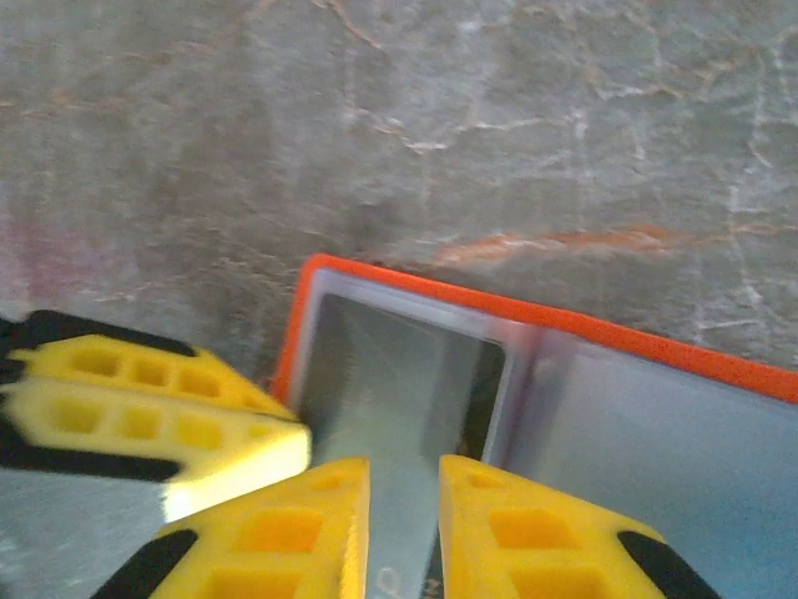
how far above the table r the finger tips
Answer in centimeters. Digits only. 3.1
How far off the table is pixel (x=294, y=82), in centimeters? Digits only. 0.0
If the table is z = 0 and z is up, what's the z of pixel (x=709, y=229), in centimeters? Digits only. 0.0
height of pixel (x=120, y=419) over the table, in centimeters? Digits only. 5.1
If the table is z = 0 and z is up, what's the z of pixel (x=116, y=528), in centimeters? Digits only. 5.8
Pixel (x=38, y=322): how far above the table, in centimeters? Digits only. 5.2
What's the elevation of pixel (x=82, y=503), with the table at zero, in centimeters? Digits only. 6.3
